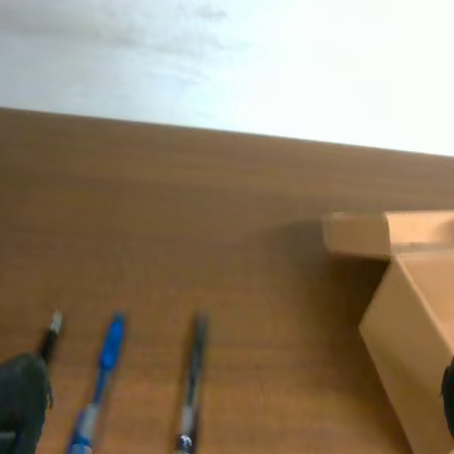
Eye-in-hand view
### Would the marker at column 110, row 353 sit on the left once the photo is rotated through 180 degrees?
No.

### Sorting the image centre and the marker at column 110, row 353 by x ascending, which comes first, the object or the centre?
The object.

